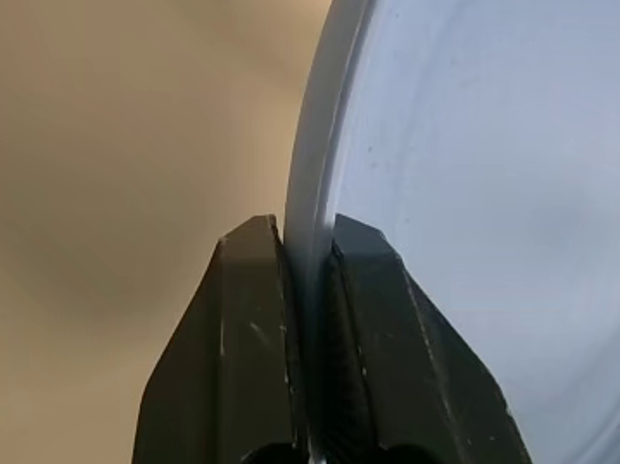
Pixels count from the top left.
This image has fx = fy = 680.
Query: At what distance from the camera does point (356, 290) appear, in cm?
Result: About 8 centimetres.
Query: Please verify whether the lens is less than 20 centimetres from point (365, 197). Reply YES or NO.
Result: YES.
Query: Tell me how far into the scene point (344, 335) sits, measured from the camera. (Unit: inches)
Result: About 3 inches.
